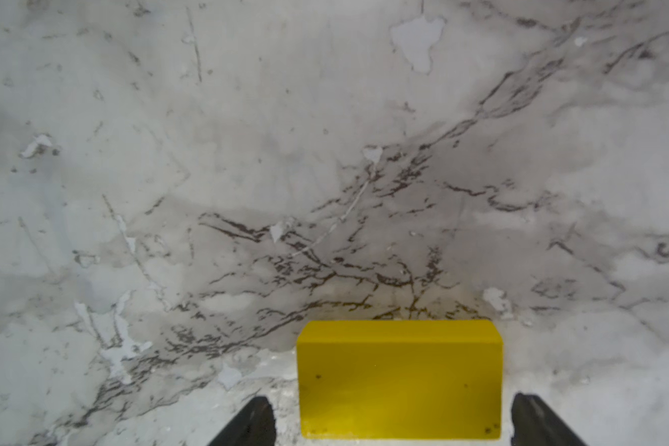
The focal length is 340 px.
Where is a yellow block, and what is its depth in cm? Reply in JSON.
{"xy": [391, 377], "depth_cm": 9.4}
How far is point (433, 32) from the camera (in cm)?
10.2
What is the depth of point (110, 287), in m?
0.12
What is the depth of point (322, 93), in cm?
10.5
